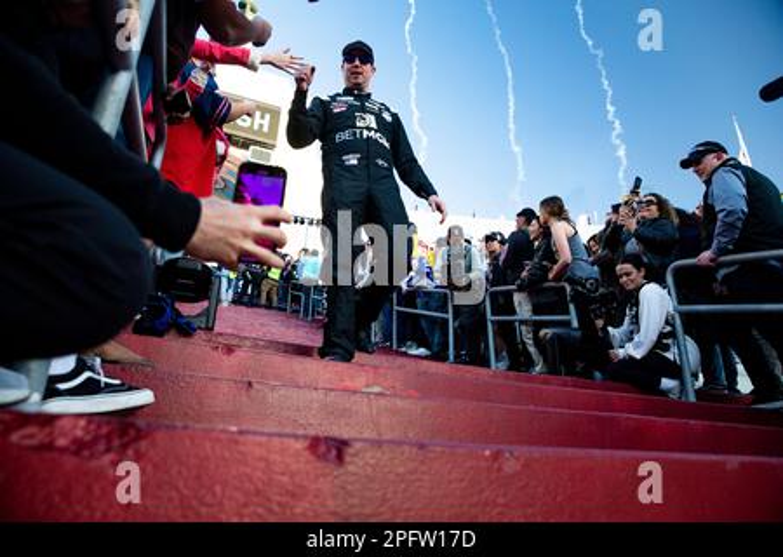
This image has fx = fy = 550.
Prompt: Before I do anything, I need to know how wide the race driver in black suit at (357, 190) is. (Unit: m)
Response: 0.6 m.

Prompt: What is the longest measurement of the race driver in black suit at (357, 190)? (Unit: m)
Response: 1.6 m.

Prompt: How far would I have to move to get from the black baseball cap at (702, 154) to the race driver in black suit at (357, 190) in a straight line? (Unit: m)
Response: 2.2 m.

